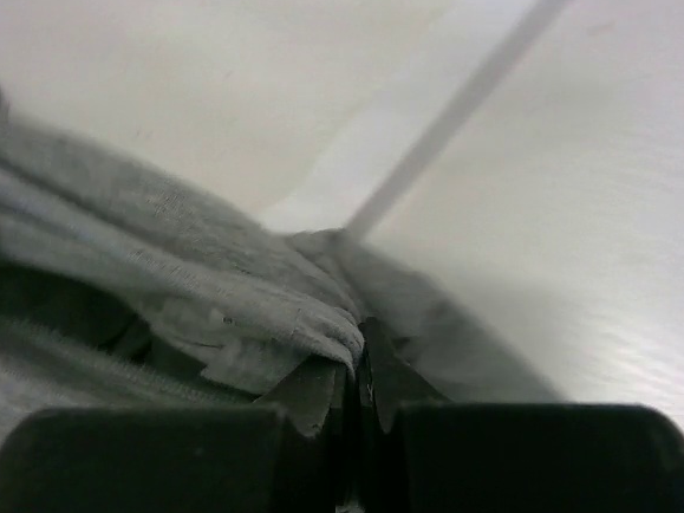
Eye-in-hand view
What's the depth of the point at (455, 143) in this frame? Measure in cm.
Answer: 18.0 cm or so.
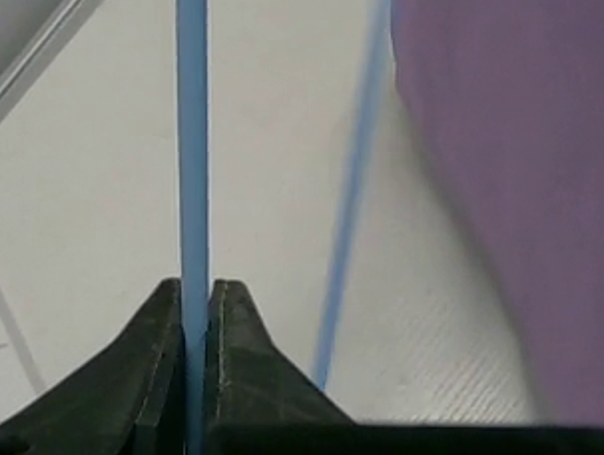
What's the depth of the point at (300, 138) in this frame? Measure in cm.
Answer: 51.3 cm or so.
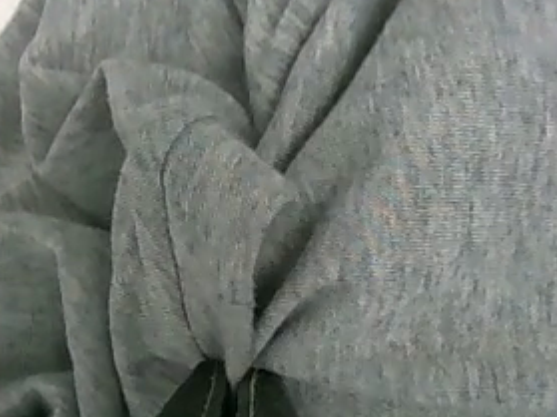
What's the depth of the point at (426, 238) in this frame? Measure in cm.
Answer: 13.1 cm or so.
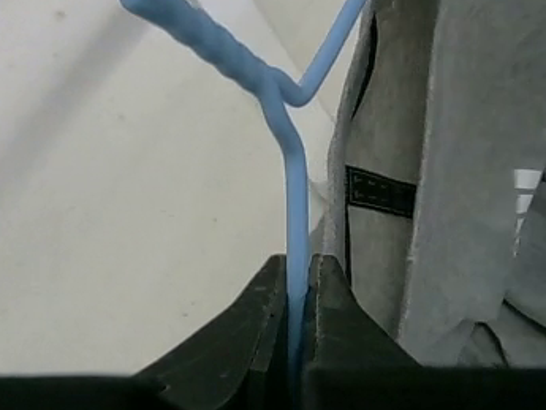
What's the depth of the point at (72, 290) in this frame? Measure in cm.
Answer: 39.9 cm or so.
